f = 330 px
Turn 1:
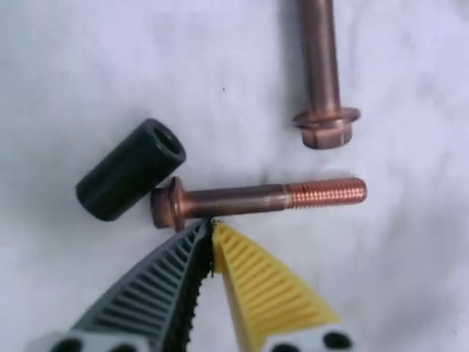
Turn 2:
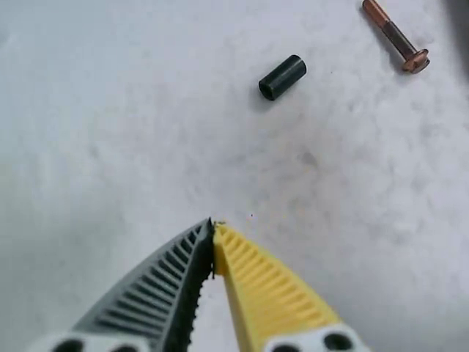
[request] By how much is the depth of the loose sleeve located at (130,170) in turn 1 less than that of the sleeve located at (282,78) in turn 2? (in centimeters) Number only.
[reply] 13.5
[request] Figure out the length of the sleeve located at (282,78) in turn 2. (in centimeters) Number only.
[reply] 3.8
